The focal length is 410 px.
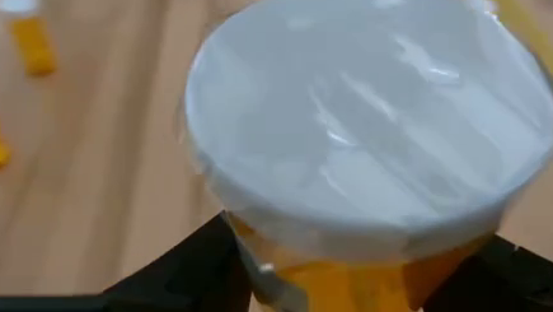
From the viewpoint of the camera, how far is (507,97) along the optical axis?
0.06 meters

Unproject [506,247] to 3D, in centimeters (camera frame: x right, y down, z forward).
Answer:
(4.2, 1.7, 7.4)

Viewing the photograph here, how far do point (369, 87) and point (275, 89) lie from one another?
0.01 m

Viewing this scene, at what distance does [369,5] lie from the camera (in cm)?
6.9

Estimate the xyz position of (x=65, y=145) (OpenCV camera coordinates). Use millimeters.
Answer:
(-153, -8, 302)

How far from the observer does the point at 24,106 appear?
0.32m

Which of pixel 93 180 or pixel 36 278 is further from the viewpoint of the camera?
pixel 93 180

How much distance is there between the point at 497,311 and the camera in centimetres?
6.4

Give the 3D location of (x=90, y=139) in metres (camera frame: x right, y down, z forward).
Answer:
(-0.138, -0.013, 0.308)

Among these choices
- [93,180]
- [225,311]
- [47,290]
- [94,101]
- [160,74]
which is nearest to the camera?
[225,311]

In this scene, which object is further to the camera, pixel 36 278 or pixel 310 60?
pixel 36 278

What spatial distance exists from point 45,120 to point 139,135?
0.234 feet

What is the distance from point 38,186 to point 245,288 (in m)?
0.24

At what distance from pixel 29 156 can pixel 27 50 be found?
9.2 cm

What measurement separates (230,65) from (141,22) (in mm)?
379

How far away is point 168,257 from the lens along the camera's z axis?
0.07 meters

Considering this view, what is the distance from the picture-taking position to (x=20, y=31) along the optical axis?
310 millimetres

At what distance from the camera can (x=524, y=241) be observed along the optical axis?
0.30 meters

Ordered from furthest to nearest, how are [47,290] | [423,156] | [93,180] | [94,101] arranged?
[94,101], [93,180], [47,290], [423,156]

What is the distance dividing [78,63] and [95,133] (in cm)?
8.5

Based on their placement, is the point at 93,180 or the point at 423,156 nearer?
the point at 423,156

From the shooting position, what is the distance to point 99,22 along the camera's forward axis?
395 millimetres

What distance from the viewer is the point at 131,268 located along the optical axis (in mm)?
254
